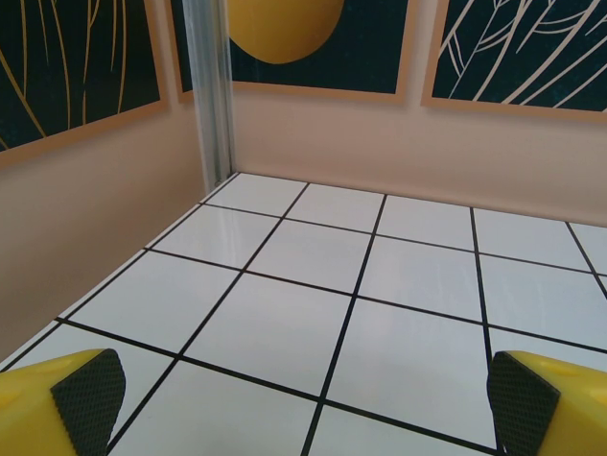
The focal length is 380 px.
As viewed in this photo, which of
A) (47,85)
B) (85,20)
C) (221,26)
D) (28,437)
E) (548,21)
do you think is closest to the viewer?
(28,437)

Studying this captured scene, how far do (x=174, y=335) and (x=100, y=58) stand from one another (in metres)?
0.261

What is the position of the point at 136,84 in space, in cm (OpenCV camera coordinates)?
(-17.3, -14.8, 39.0)

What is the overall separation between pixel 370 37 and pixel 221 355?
14.64 inches

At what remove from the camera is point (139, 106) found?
397 millimetres

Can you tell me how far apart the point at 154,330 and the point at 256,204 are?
21.1 cm

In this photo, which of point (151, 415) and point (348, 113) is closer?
point (151, 415)

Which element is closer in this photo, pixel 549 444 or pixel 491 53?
pixel 549 444

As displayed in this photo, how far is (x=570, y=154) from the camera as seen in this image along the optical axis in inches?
16.50

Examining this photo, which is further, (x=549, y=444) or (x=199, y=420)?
(x=199, y=420)

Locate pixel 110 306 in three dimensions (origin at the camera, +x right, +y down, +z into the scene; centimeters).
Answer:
(-15.1, 6.2, 29.4)

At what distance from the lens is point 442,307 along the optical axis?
0.983 feet

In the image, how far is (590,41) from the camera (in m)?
0.371

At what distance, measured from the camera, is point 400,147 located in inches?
18.61

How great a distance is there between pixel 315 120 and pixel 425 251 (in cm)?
22.7

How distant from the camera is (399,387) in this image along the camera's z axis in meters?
0.236

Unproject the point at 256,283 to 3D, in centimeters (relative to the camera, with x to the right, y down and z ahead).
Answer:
(-4.0, 4.7, 32.2)

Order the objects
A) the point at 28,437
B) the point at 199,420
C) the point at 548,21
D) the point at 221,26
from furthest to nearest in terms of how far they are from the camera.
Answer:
the point at 221,26
the point at 548,21
the point at 199,420
the point at 28,437

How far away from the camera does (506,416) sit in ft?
0.282

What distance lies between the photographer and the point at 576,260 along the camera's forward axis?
14.06 inches

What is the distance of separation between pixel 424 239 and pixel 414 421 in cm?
20.6

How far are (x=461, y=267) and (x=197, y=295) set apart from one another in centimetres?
23.6

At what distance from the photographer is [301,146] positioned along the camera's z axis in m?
0.512
